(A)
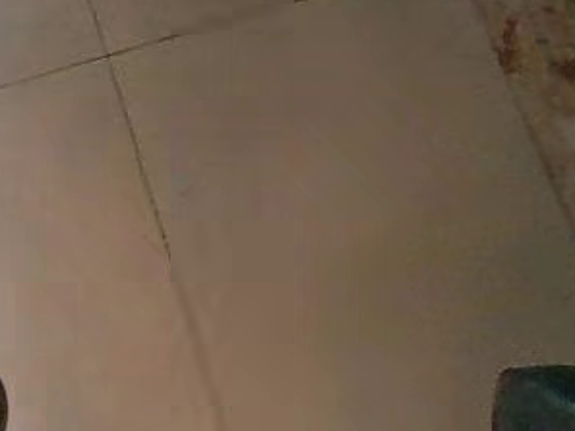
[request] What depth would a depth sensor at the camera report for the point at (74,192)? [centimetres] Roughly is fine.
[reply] 66 cm.
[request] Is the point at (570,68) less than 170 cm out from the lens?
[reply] Yep.
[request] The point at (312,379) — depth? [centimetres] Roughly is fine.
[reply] 66 cm.
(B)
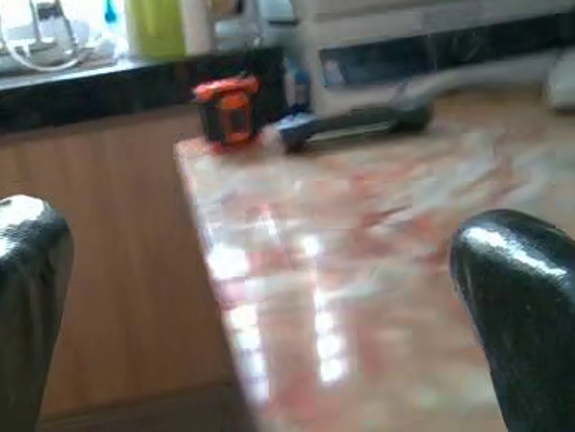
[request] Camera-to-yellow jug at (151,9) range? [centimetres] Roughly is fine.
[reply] 124 cm.
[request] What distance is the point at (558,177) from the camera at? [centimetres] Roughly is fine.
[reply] 56 cm.
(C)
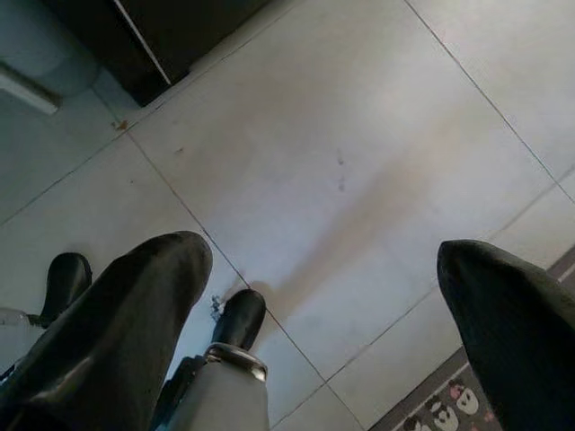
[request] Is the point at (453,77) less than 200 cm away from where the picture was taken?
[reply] Yep.
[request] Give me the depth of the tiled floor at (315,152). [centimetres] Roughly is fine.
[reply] 66 cm.
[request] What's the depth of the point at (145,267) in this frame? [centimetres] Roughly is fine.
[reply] 7 cm.
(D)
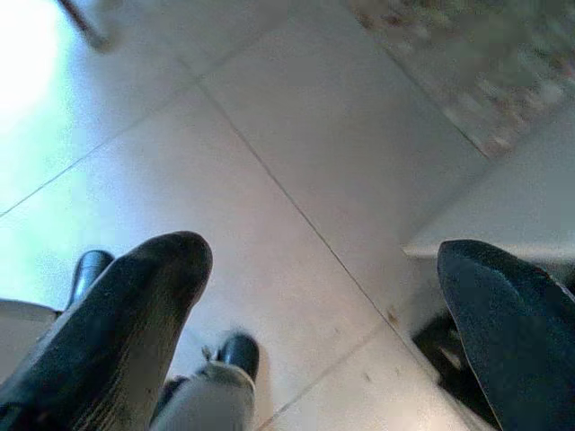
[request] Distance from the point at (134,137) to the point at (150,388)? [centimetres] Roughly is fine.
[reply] 68 cm.
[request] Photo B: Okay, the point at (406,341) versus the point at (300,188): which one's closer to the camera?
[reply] The point at (406,341).
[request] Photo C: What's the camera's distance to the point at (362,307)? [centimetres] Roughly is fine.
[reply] 65 cm.
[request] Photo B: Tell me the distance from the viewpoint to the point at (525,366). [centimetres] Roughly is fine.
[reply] 9 cm.
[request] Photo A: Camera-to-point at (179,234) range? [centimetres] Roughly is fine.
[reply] 67 cm.
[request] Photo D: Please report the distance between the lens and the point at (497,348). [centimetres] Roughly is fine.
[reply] 8 cm.
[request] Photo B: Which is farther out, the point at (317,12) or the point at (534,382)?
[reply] The point at (317,12).
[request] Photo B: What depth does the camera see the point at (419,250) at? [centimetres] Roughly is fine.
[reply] 44 cm.
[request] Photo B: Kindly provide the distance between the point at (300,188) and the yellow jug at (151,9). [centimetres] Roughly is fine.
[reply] 81 cm.
